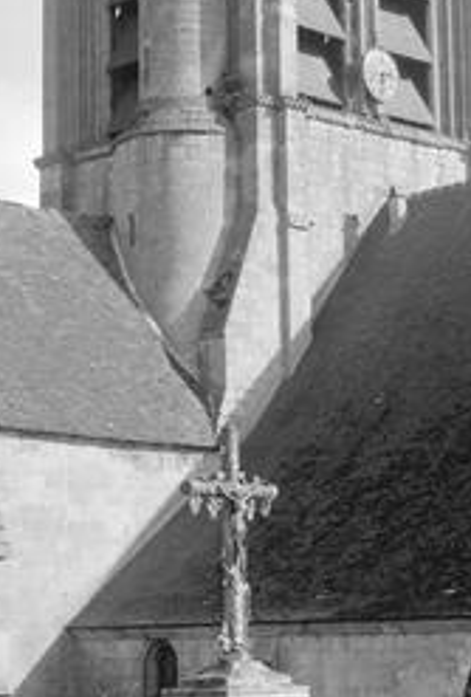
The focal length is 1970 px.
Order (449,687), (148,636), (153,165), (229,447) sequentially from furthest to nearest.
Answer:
(153,165) > (148,636) > (449,687) > (229,447)

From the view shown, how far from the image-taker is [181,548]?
1000 inches

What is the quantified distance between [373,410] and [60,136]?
901 cm

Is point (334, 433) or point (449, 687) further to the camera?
point (334, 433)

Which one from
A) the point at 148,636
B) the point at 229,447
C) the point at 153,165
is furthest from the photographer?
the point at 153,165

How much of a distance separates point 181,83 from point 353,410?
6362 millimetres

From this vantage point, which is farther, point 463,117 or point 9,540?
point 463,117

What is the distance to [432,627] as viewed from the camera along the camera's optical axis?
2028cm

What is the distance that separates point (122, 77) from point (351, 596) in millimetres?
12664

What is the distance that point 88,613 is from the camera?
82.3 feet

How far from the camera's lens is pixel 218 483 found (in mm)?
14088

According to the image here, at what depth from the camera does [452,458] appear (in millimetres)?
22418

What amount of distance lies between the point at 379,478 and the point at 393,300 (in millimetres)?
4416

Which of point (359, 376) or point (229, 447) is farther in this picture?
point (359, 376)

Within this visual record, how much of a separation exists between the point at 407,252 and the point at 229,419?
357 cm

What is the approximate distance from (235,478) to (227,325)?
13.4 meters

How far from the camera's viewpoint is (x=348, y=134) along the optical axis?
1163 inches

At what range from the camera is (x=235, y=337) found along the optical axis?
90.5 feet

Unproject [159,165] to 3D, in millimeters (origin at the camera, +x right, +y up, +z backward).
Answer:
(-1107, 2668, -28514)

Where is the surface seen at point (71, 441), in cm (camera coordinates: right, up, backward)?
(-210, -119, -2529)

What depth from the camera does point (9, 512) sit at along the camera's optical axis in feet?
80.5

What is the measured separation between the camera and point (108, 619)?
24616mm

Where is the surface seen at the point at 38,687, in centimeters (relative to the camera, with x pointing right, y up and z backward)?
(-244, -416, -2455)
